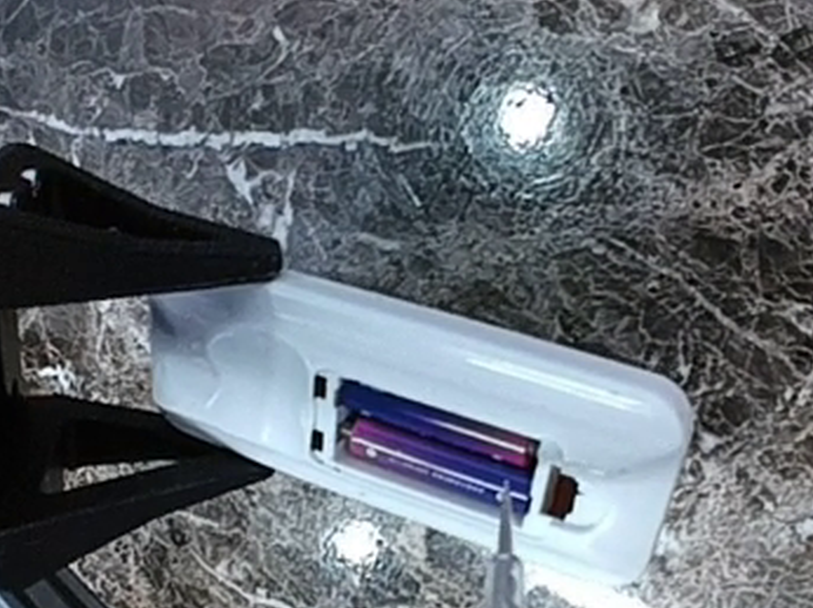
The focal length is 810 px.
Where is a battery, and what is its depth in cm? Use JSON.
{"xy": [391, 449], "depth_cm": 17.3}
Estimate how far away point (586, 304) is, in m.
0.228
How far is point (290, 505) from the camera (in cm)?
28.0
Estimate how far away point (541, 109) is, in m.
0.229
